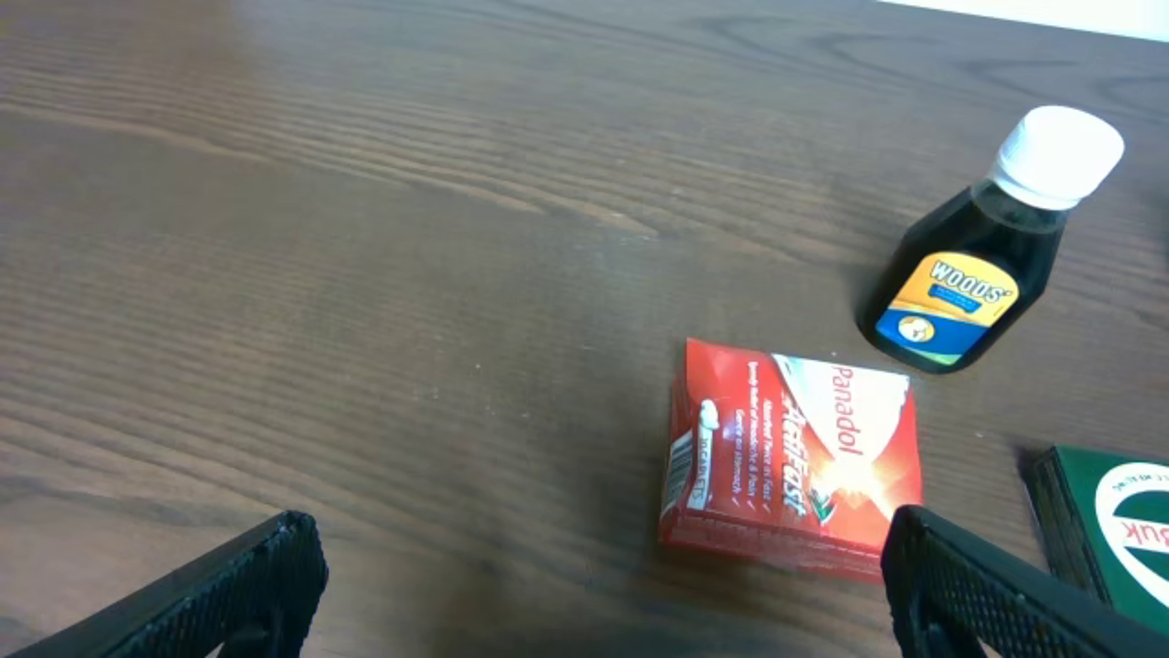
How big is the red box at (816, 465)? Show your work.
Real span ≈ 8.2 cm
Edge pixels: (673, 442), (920, 483)
Apparent span = √((920 - 673)² + (483 - 442)²) = 250 px
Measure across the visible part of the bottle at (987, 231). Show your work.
Real span ≈ 4.5 cm
Edge pixels: (954, 199), (1044, 285)
Apparent span = √((1044 - 954)² + (285 - 199)²) = 124 px
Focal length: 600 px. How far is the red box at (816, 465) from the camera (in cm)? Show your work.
Depth = focal length · real span / apparent span = 600 · 8.2 / 250 = 19.7 cm
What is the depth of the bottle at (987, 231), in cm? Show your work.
Depth = focal length · real span / apparent span = 600 · 4.5 / 124 = 21.8 cm
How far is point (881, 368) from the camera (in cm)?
26.3
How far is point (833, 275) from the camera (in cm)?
29.7
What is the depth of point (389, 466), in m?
0.22
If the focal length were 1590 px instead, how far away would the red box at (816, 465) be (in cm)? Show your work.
Depth = focal length · real span / apparent span = 1590 · 8.2 / 250 = 52.2 cm
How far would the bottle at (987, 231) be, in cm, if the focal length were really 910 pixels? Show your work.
Depth = focal length · real span / apparent span = 910 · 4.5 / 124 = 33.0 cm
